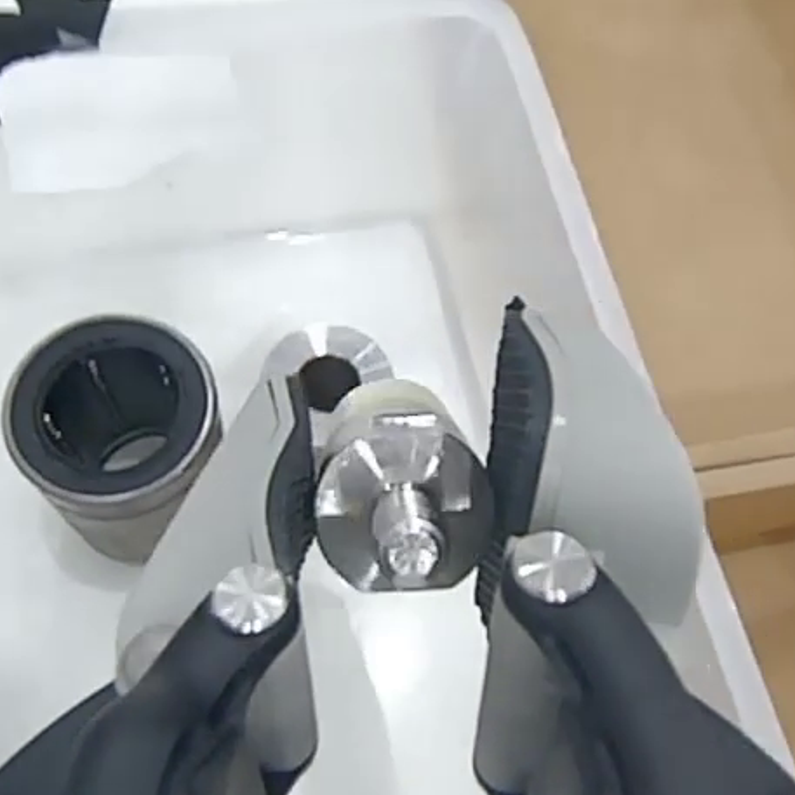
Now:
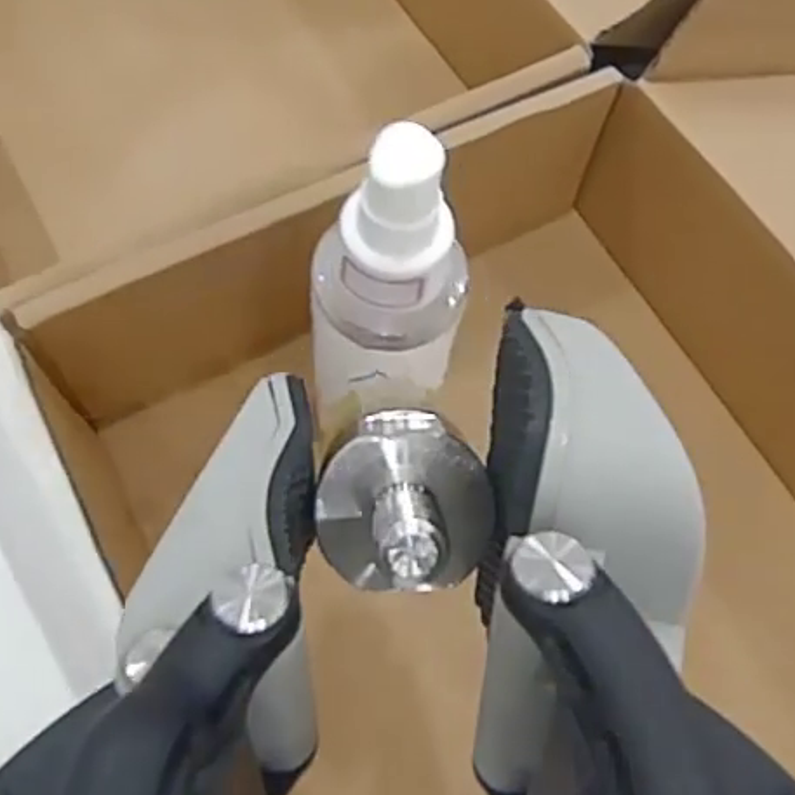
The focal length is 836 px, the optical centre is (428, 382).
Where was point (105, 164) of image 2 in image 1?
[647, 286]
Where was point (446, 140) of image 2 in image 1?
out of view
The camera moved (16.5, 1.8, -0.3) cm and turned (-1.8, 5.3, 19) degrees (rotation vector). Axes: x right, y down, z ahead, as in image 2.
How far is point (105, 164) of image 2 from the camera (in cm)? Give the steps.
In image 1: (647, 286)
Lens distortion: small
Corrected for the turn = (647, 286) rotated by (1.8, -5.3, -19) degrees = (522, 209)
Shift in x = 522 - 105 = 417 px
Pixels from centre = 522 - 428 = 94 px
Depth = (focal length * move right - pixels from centre * move ahead) / shift = (836 * 16.5 - 94 * (-0.3)) / 417 = (13794 - (-28.2)) / 417 = 13822.2 / 417 = 33.1 cm
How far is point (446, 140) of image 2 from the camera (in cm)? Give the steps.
In image 1: out of view, so can't triangulate
Depth ~ 26.5 cm
